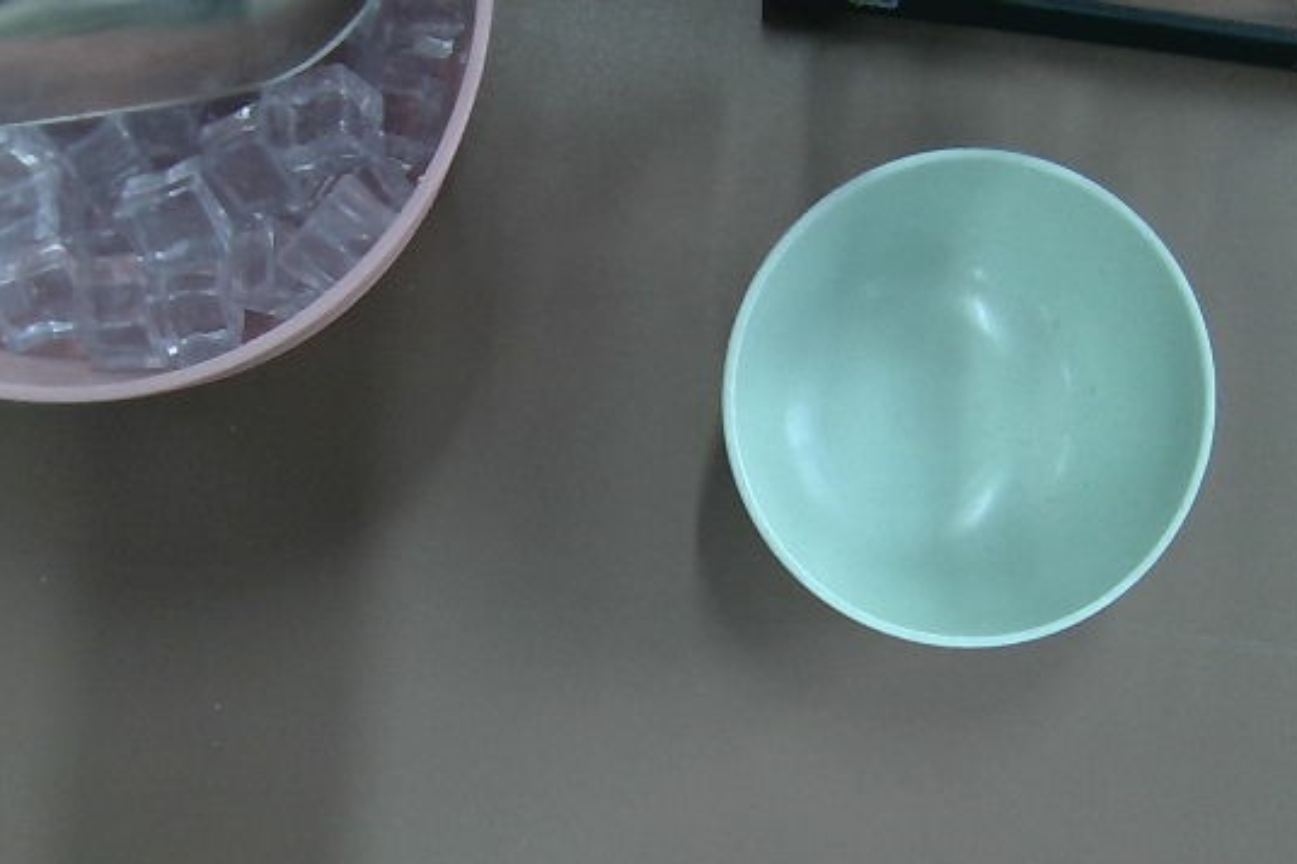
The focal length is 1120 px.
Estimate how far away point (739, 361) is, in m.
0.303
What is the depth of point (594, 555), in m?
0.357
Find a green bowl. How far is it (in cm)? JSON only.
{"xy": [971, 398], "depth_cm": 35.3}
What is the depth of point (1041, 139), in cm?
35.9
